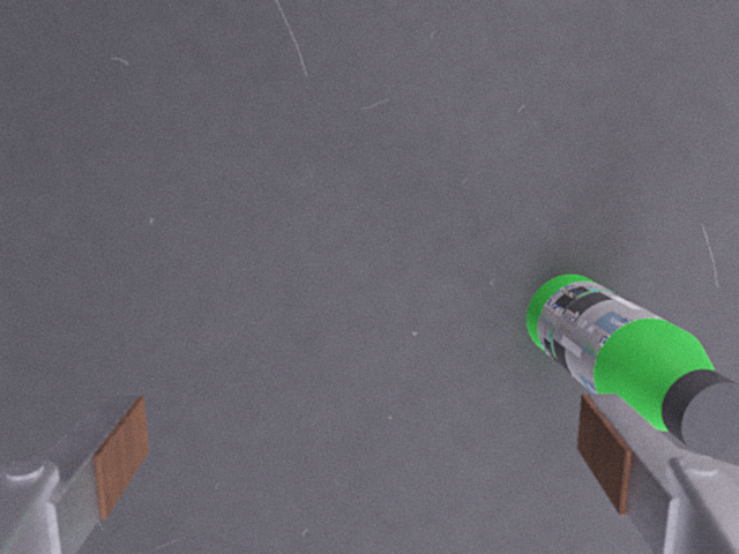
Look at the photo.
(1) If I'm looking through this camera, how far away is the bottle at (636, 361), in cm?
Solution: The camera is 27.1 cm from the bottle at (636, 361).
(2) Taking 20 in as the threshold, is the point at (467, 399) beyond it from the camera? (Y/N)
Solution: N.
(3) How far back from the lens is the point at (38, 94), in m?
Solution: Its depth is about 0.295 m.
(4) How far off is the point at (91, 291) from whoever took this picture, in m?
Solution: I'd estimate 0.320 m.
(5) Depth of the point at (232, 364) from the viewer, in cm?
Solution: 34.2 cm from the camera.
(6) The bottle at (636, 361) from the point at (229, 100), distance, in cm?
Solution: I get 21.3 cm.
